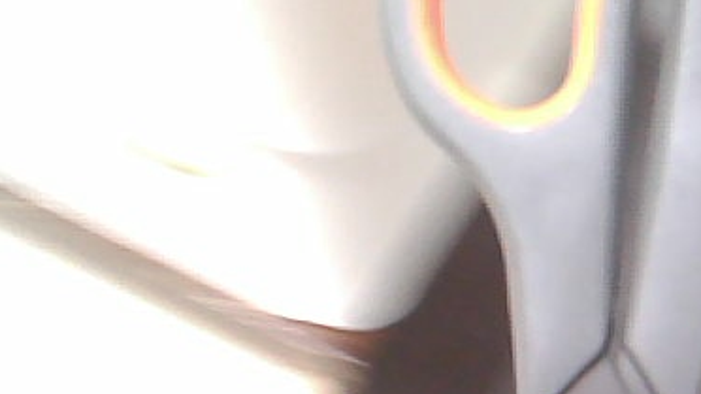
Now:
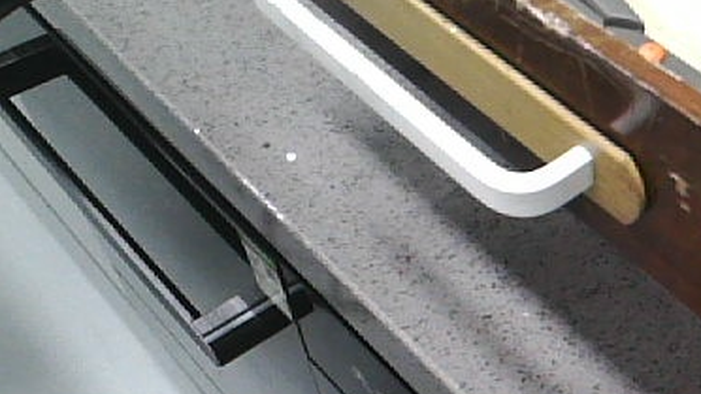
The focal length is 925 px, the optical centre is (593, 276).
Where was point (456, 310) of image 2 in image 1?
out of view
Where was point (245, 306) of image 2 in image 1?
out of view
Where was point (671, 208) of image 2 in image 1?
out of view
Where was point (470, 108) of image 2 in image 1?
out of view
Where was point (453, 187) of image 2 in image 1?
out of view
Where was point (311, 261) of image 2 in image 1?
out of view
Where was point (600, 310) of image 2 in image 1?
out of view
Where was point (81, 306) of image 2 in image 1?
out of view
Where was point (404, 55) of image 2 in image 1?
out of view
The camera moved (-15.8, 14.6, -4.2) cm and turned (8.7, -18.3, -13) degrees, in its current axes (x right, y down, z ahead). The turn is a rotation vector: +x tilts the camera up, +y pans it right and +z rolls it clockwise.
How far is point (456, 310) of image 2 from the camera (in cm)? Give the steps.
Same point in image 1: out of view, so can't triangulate
Estimated depth ≈ 43.2 cm
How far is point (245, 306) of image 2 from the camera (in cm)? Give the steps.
Same point in image 1: out of view, so can't triangulate
Estimated depth ≈ 69.7 cm
